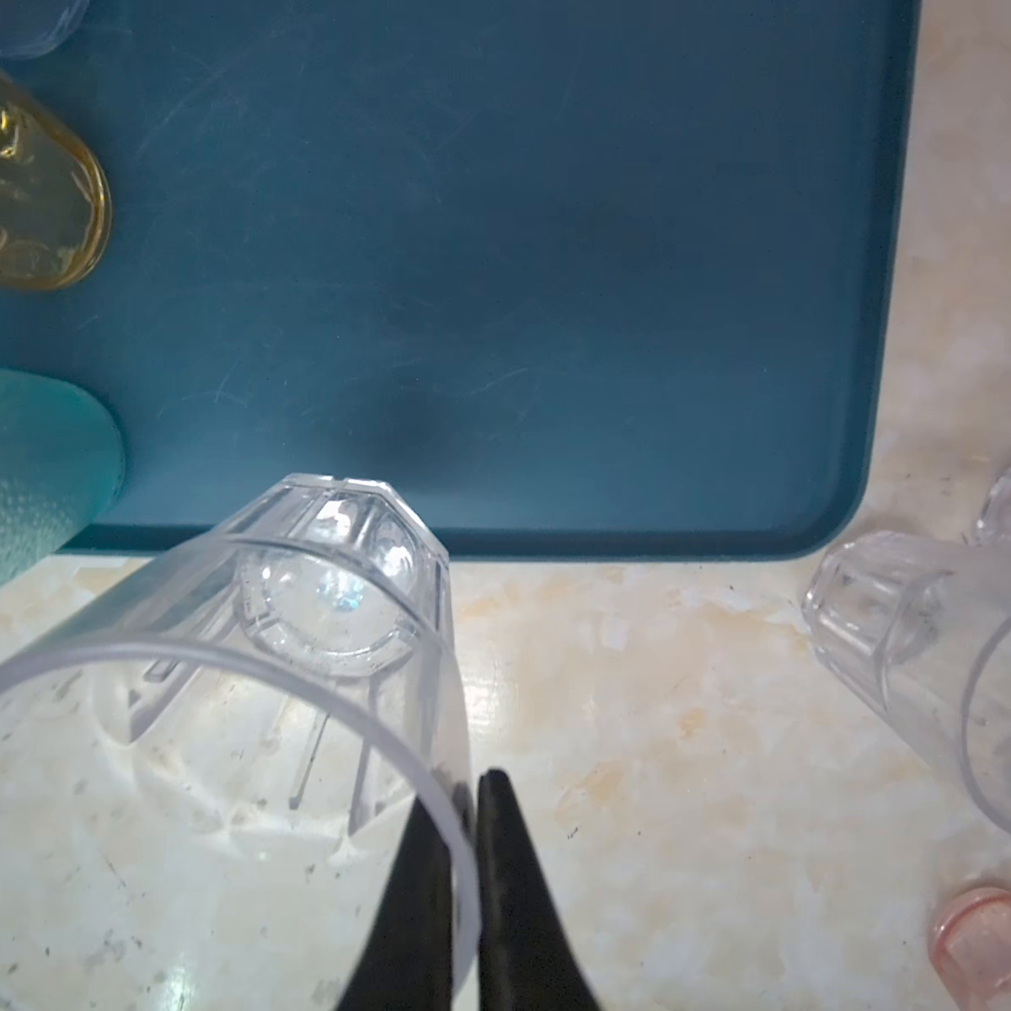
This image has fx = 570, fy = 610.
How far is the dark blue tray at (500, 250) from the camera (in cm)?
23.3
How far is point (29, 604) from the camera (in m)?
0.246
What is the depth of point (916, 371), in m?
0.247
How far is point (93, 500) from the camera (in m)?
0.218
